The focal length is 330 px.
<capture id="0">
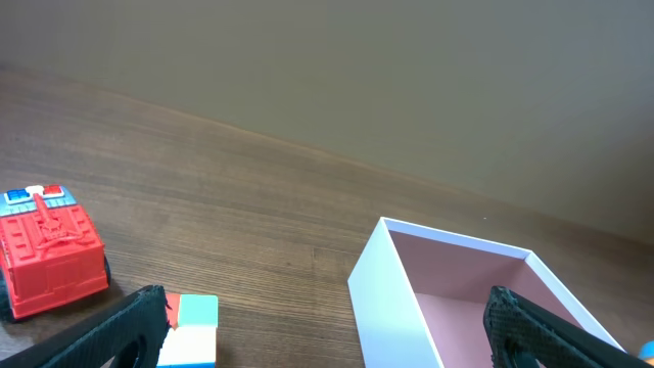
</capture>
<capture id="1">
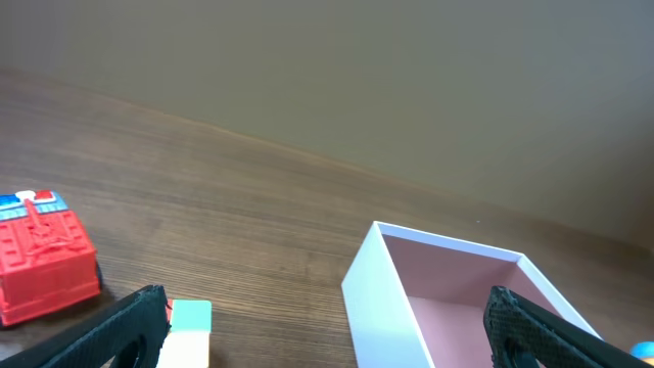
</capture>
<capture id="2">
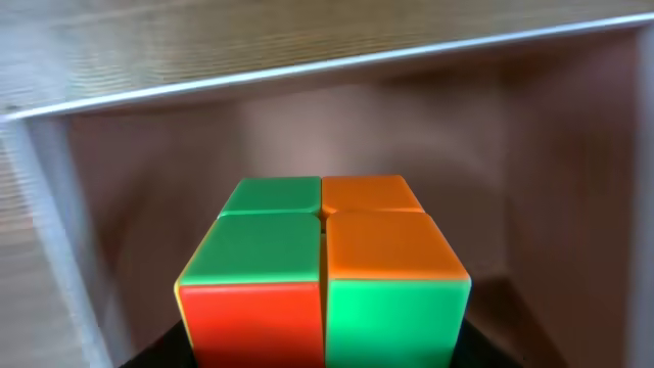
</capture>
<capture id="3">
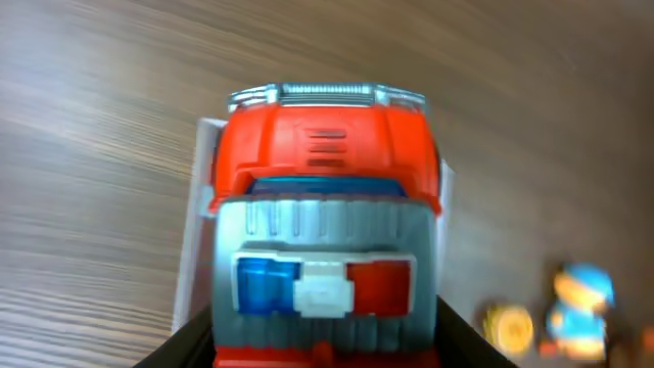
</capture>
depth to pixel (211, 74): 306 mm
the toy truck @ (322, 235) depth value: 62 mm
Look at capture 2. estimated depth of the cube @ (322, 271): 63 mm
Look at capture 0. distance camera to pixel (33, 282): 197 mm
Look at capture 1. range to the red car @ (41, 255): 200 mm
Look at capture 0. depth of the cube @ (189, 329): 206 mm
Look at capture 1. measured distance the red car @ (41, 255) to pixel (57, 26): 474 mm
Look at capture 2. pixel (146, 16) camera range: 164 mm
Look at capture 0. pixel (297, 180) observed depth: 513 mm
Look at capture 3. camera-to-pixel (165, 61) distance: 295 mm
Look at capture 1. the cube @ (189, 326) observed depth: 212 mm
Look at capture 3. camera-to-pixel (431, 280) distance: 65 mm
